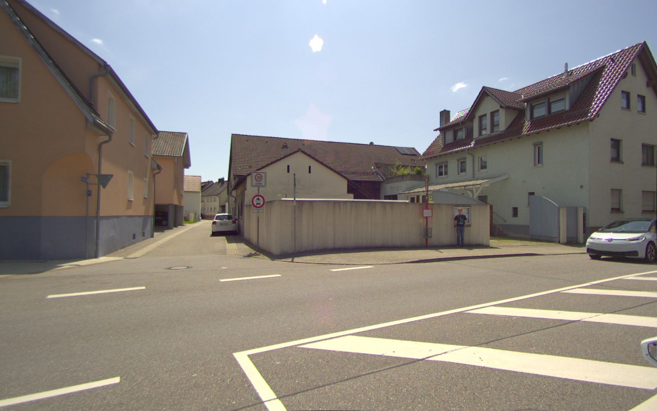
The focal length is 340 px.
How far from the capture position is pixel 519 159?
23314 millimetres

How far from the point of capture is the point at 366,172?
1388 inches

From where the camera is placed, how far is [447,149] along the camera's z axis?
28.9 metres

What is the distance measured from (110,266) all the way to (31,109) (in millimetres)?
6159

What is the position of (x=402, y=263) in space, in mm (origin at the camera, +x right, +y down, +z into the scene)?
(2101, 1573, 9866)

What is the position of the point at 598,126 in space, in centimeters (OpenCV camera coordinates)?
(1590, -464, 2001)

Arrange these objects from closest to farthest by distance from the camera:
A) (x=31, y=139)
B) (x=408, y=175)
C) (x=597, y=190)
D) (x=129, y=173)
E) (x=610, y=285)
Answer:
(x=610, y=285), (x=31, y=139), (x=129, y=173), (x=597, y=190), (x=408, y=175)

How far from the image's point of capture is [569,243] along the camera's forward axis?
17.7 metres

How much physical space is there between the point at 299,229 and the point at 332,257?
2.33m

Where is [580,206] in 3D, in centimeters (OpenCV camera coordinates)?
(1453, -10, 1961)

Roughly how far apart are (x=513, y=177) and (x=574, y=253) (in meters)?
11.7

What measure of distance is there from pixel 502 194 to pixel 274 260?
20.1m

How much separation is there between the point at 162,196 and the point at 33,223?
22540mm

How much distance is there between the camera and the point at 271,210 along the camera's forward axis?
13.1 m

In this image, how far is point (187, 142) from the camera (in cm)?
3906

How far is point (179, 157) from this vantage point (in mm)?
38159

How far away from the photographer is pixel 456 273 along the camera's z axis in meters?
8.27

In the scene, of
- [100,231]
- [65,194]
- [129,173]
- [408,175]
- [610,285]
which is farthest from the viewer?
[408,175]

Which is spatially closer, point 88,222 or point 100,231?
point 88,222

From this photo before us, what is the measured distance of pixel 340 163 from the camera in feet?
118

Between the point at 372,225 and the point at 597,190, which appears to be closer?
the point at 372,225

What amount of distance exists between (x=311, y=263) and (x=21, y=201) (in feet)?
31.9

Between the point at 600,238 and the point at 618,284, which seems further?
the point at 600,238
